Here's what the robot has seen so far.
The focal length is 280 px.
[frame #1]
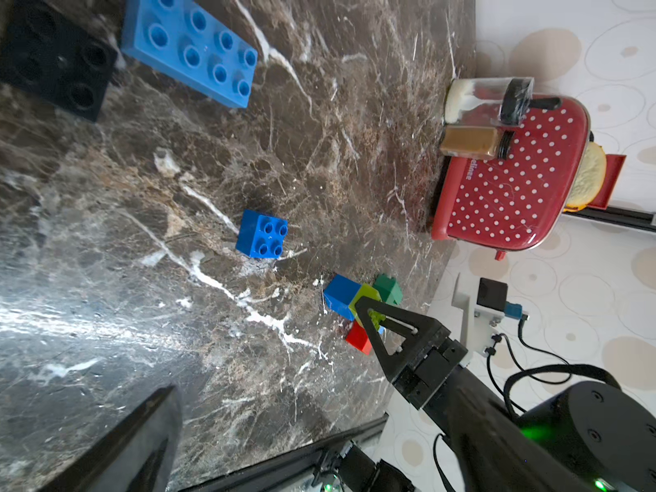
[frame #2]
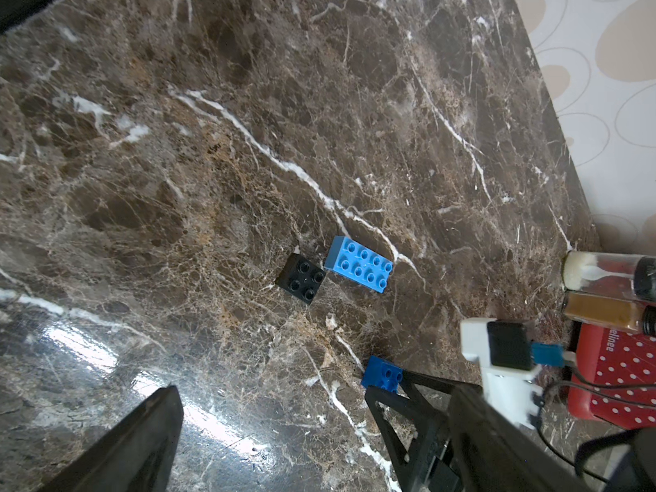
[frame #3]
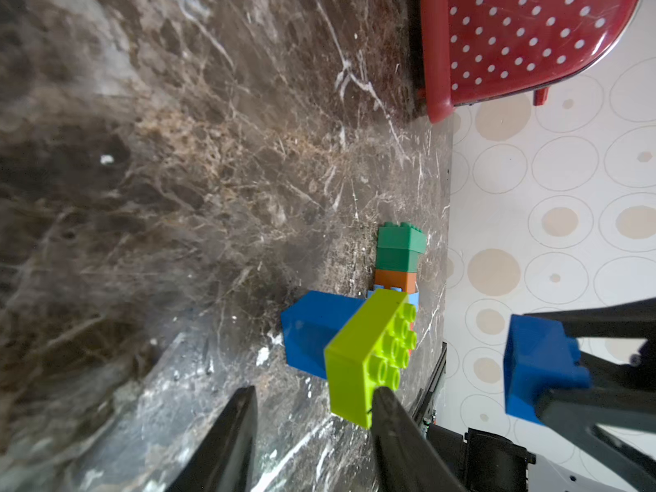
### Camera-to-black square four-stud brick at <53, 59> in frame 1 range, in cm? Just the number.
9.9

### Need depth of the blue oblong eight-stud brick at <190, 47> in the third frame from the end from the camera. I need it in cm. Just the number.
13.2

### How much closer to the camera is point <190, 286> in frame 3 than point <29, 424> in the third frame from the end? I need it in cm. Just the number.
3.7

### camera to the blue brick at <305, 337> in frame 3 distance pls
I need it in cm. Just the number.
14.8

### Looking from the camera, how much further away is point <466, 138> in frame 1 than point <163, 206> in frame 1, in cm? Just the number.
31.9

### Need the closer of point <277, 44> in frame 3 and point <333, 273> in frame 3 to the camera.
point <277, 44> in frame 3

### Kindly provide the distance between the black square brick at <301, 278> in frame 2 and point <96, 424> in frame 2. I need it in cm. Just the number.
17.7

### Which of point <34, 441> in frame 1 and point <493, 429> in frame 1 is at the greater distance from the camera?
point <34, 441> in frame 1

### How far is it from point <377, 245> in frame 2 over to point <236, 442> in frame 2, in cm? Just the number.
21.8

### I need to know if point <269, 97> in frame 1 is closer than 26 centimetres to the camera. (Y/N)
Y

